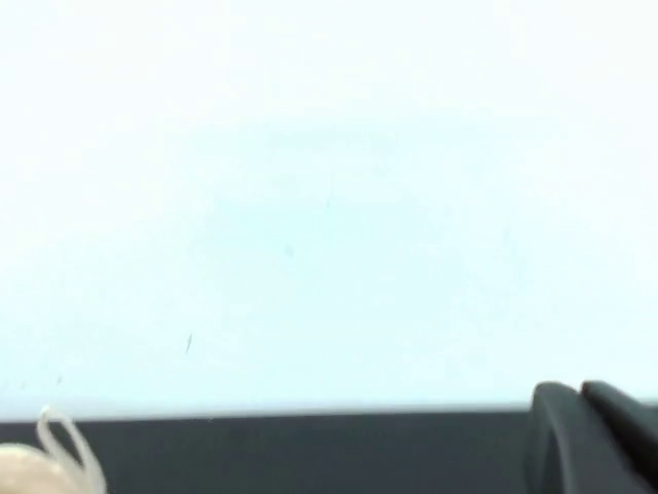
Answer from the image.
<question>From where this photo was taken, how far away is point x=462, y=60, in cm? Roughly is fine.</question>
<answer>50</answer>
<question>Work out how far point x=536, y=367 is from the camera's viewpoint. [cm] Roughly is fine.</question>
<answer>61</answer>
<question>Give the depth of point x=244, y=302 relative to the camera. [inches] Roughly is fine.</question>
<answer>23</answer>
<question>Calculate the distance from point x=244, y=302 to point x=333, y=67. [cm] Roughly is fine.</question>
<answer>23</answer>
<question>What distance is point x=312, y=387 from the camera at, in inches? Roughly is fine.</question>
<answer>25</answer>
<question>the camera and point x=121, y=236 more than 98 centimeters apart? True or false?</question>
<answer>false</answer>
